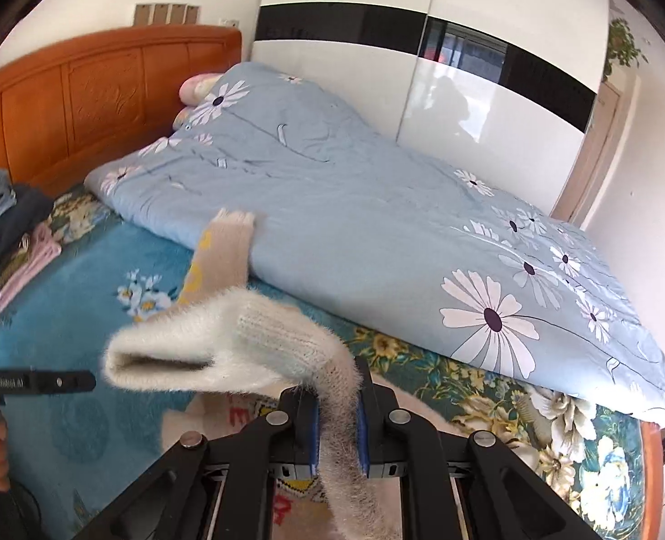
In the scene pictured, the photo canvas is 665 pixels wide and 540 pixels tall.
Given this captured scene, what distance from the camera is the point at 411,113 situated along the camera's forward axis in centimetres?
140.6

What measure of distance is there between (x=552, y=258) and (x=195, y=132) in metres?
1.296

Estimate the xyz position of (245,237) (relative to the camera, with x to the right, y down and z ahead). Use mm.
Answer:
(-156, -59, 482)

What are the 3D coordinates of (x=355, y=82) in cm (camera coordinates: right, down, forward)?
(13.7, -115.1, 141.5)

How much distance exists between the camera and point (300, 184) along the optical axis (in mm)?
710

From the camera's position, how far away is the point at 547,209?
1.320 m

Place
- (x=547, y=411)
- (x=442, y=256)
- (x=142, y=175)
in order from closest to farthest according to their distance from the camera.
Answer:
(x=547, y=411)
(x=442, y=256)
(x=142, y=175)

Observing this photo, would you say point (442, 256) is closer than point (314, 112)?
Yes

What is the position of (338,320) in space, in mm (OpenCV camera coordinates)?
(10, 79, 432)

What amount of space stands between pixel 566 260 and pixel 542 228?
22.3 centimetres

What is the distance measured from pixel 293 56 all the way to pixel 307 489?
2.057m

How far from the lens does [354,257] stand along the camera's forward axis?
49.3 cm

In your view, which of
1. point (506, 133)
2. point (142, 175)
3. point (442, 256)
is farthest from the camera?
point (506, 133)

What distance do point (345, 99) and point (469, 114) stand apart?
2.466ft

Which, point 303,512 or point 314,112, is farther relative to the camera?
point 314,112

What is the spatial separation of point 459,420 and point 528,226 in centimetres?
85.3

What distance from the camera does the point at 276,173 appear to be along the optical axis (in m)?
0.760

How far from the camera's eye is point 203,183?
0.647 m

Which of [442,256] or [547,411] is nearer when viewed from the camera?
[547,411]

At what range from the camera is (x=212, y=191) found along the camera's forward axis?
624 mm

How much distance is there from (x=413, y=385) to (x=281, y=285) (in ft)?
0.851

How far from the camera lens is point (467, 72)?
1.128m

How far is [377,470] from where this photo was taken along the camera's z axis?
5.9 centimetres
